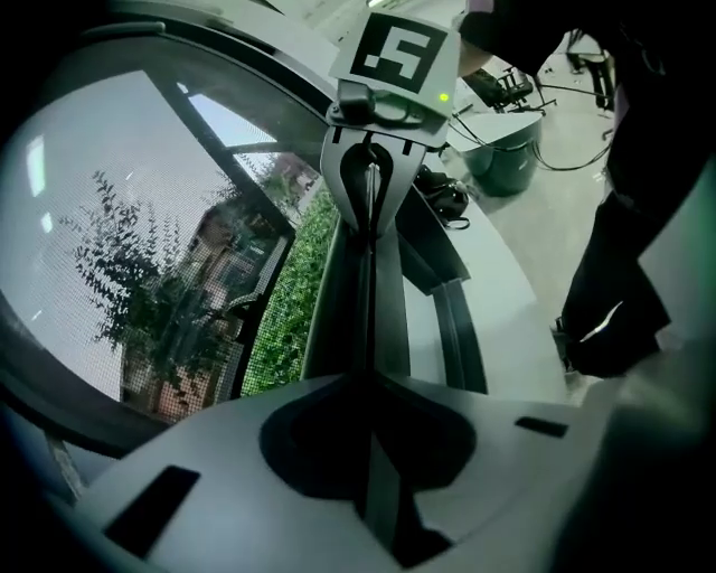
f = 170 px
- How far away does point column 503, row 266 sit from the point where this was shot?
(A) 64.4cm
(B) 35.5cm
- A
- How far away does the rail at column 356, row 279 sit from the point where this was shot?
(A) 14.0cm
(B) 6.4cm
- A
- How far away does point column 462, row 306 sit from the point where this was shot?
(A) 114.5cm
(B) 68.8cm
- B
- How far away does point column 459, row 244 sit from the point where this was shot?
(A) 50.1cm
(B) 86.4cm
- B
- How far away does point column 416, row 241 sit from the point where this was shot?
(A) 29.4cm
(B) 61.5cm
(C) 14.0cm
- B
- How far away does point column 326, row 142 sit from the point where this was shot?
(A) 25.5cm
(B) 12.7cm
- B
